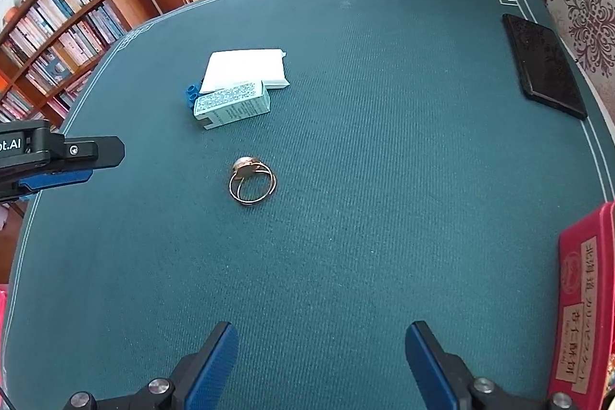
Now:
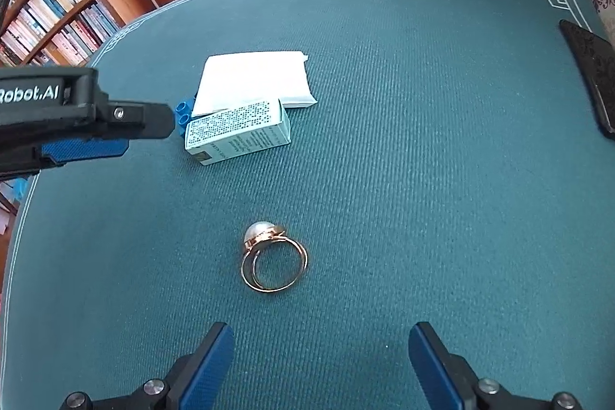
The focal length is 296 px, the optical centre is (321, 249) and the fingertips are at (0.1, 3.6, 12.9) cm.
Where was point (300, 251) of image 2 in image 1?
[271, 175]
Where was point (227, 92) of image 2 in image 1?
[224, 77]
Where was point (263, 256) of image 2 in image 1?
[245, 179]
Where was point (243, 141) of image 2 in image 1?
[235, 110]
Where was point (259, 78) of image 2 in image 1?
[248, 68]
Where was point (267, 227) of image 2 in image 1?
[248, 159]
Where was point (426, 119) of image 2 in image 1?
[378, 95]
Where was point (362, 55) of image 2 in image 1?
[329, 51]
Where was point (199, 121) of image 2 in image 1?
[204, 97]
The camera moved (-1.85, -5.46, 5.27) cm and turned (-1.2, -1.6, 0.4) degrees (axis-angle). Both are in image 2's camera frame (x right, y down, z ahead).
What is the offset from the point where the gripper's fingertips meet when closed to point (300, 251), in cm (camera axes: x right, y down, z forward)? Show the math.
In image 1: (271, 175)
Lens distortion: small
Corrected for the turn = (271, 175) rotated by (1.2, 1.6, -0.4) degrees = (279, 169)
Disparity in y = 169 - 251 = -82 px
Pixels from centre = 169 - 249 = -80 px
Depth = (focal length · move down - pixels from centre · move ahead) / disparity = (296 · (-5.46) - (-80) · 5.27) / (-82) = (-1616.16 - (-421.6)) / (-82) = -1194.56 / (-82) = 14.6 cm
Right of the camera = (x - centre x) · depth / focal length = (300 - 321) · 14.6 / 296 = -1.0 cm
Down from the camera = (y - centre y) · depth / focal length = (251 - 249) · 14.6 / 296 = 0.1 cm
Offset = (right, down, depth) - fingertips = (-1.0, 0.1, 14.6) - (0.1, 3.6, 12.9) = (-1.1, -3.5, 1.7) cm
Between the fingers? no
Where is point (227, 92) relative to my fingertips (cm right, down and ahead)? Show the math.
In image 1: (224, 77)
Lens distortion: too large to triangulate
Estimated depth ≈ 16.1 cm
Right of the camera ≈ -6.0 cm
Down from the camera ≈ -10.0 cm
Offset = (right, down, depth) - fingertips = (-6.0, -10.0, 16.1) - (0.1, 3.6, 12.9) = (-6.1, -13.6, 3.2) cm
Between the fingers? no
